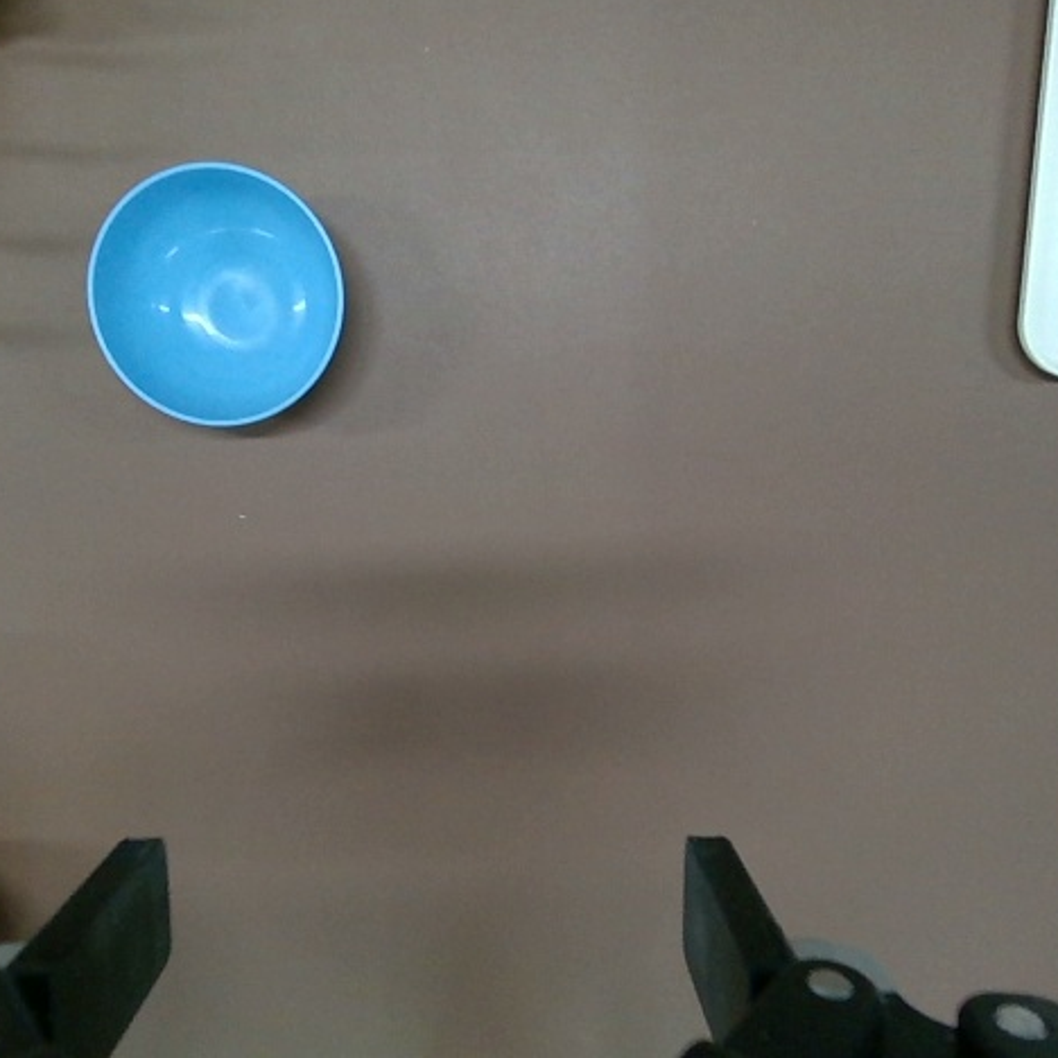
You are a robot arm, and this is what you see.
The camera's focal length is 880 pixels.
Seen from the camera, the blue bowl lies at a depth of 49 centimetres.
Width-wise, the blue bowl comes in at 13 centimetres.
